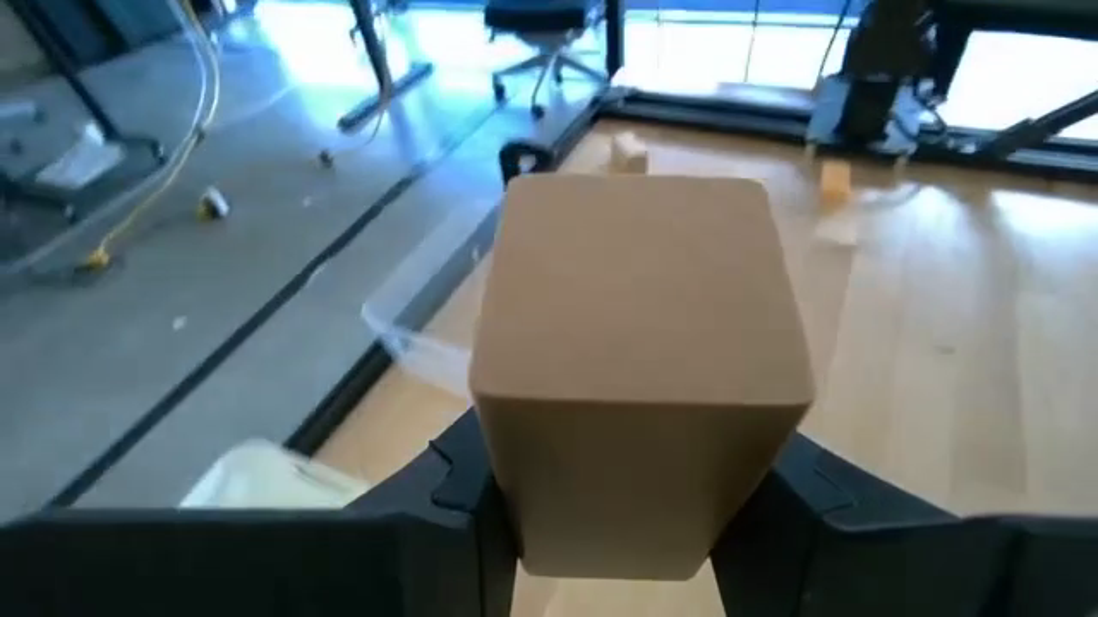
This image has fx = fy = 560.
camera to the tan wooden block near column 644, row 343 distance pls 0.05 meters
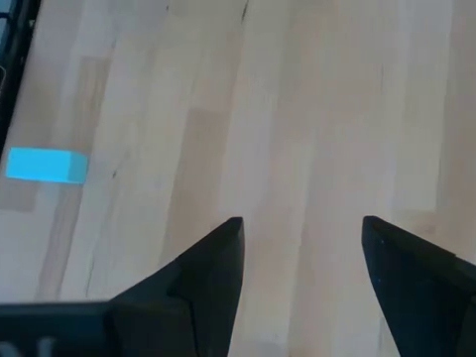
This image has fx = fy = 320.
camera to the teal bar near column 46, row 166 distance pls 0.31 meters
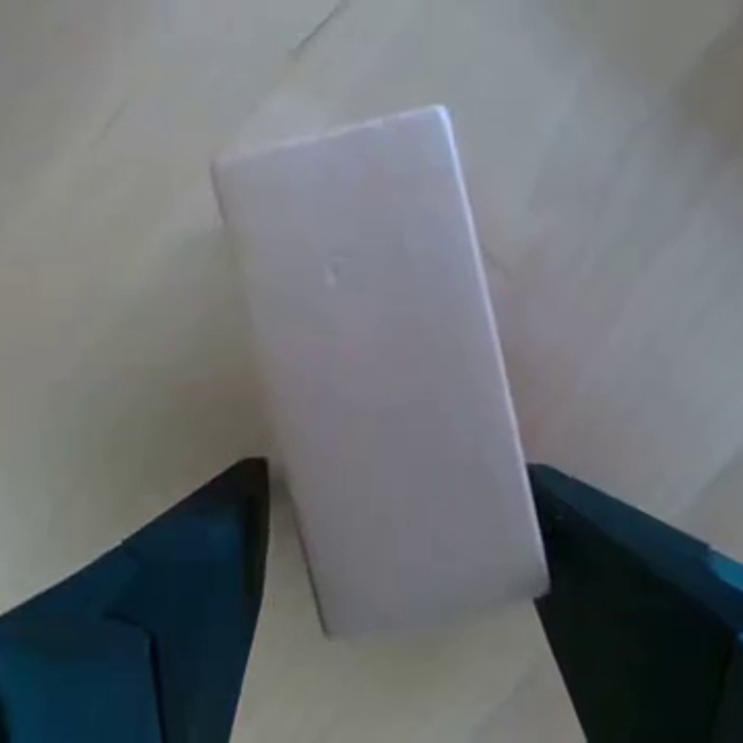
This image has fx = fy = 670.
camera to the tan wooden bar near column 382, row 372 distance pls 0.08 meters
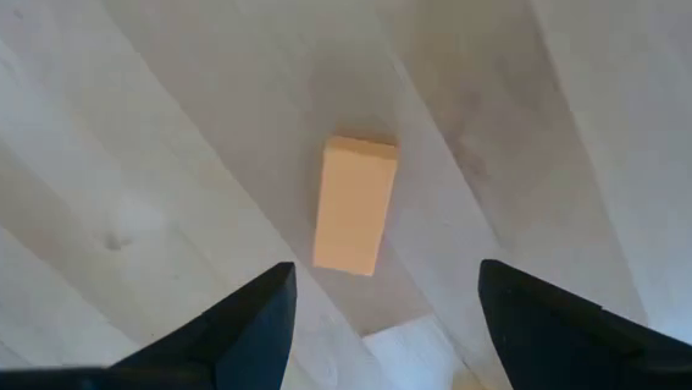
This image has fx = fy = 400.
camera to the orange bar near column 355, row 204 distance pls 0.17 meters
